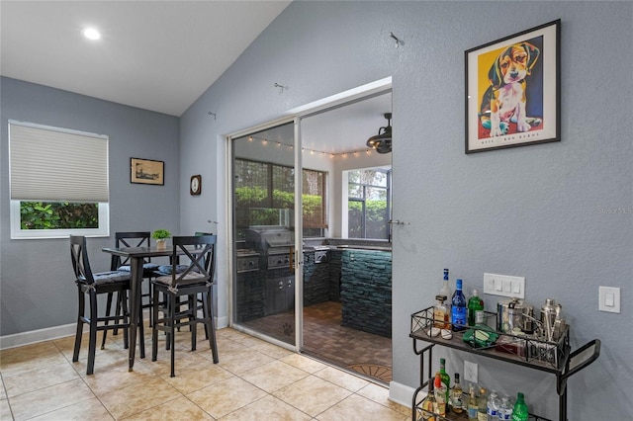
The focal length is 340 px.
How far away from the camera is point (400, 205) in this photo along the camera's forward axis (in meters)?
2.45

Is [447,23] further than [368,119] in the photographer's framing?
No

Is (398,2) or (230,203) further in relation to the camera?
(230,203)

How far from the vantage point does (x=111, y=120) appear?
420 cm

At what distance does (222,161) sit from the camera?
4.16 m

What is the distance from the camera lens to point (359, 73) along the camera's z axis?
105 inches

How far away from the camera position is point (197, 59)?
12.3 feet

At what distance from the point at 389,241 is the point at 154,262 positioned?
3.33m

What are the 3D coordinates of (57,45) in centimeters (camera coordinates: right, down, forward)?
(-242, -154, 322)

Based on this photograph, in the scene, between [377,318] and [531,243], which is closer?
[531,243]

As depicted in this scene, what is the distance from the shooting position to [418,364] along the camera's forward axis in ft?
7.64

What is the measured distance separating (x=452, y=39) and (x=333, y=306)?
3.95m

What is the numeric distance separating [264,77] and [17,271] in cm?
323

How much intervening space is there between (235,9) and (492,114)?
2473 millimetres

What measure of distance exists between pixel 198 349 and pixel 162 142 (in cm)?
276

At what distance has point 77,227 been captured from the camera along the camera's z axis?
4.02 metres

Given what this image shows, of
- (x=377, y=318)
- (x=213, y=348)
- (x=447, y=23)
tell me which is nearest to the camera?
(x=447, y=23)

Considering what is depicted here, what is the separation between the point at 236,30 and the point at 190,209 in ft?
7.58

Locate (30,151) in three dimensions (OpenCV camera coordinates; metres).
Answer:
(-3.02, -0.62, 3.62)

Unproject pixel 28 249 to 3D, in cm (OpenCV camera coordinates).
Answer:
(-302, 41, 361)

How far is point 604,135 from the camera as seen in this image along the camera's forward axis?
5.49 ft

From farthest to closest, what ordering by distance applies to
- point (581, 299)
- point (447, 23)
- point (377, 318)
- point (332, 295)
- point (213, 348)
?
point (332, 295)
point (377, 318)
point (213, 348)
point (447, 23)
point (581, 299)

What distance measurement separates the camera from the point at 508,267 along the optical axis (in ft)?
6.45
